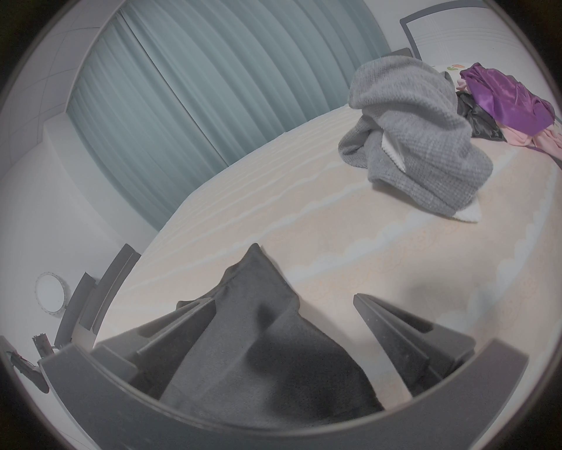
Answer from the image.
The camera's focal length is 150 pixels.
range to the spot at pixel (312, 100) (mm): 920
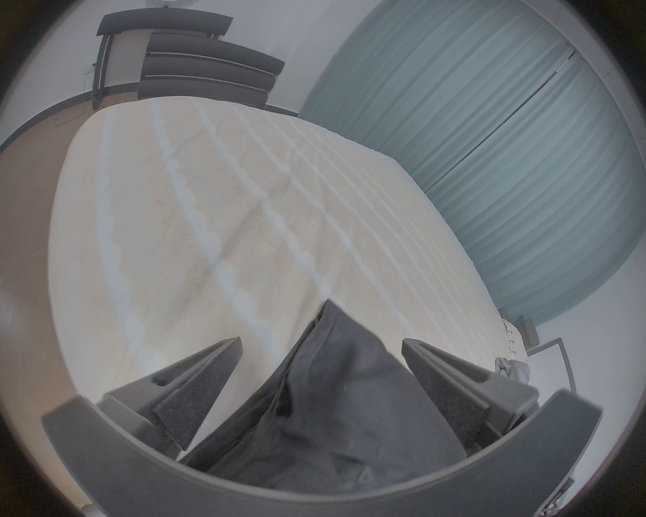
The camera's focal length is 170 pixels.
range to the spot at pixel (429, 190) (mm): 1233
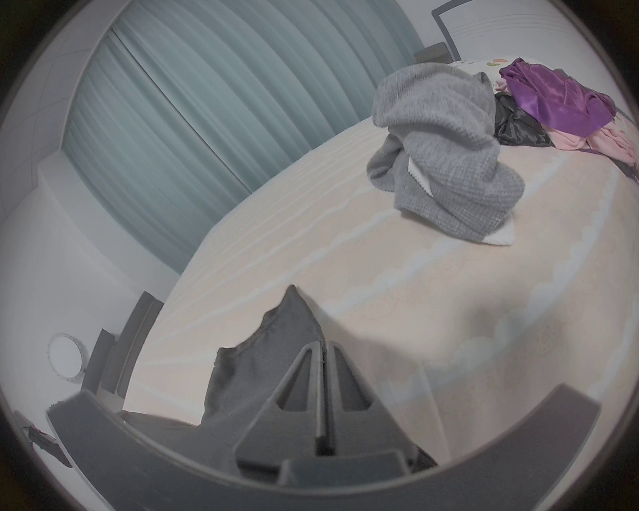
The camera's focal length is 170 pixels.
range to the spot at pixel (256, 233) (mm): 400
